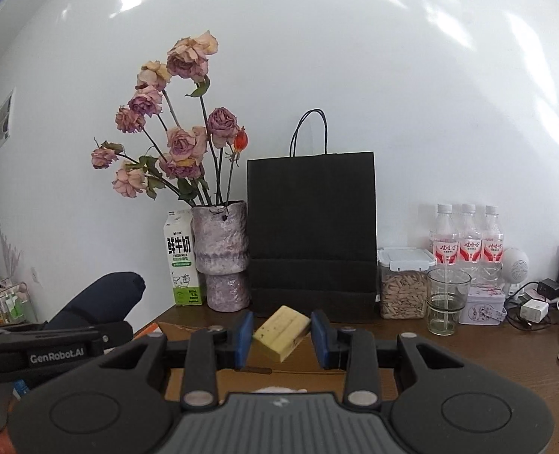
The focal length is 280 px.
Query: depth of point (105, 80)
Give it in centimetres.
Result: 74.4 cm
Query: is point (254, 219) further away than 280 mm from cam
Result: yes
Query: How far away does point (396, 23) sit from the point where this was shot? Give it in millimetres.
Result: 501 mm
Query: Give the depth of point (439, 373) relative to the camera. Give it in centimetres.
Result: 5.7 cm
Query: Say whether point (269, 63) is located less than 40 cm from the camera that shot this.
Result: no
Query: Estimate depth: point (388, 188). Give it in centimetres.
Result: 58.1 cm
